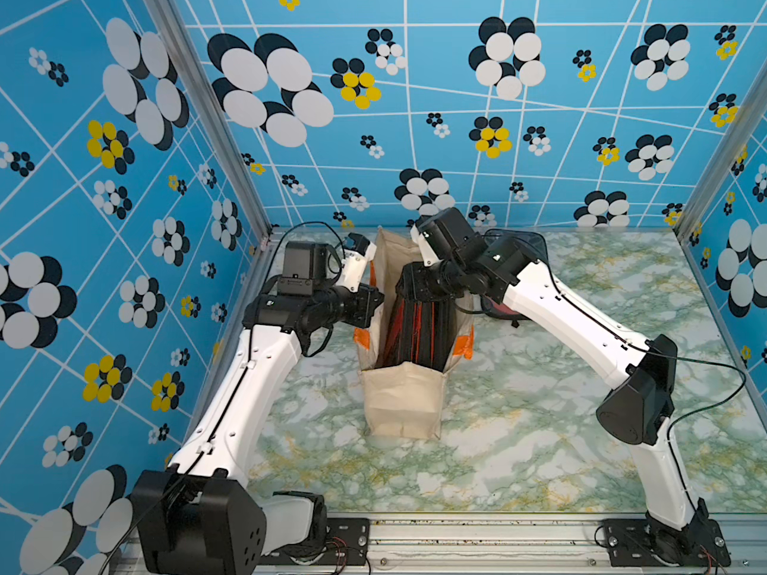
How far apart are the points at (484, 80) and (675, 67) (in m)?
0.40
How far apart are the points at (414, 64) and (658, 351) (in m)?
0.74
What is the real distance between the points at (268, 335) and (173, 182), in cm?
55.2
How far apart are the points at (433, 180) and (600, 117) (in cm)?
42.9
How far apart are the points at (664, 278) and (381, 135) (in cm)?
79.6
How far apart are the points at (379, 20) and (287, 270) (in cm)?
55.8
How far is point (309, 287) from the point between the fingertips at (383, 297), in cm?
21.5
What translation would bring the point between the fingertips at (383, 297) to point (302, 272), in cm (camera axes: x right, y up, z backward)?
-8.2, 4.7, 20.2
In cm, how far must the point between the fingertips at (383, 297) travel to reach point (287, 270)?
23.0
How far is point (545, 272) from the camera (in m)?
0.57
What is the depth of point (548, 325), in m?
0.56
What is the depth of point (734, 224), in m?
1.06
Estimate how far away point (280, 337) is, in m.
0.52
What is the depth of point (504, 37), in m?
0.88
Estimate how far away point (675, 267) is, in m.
1.15
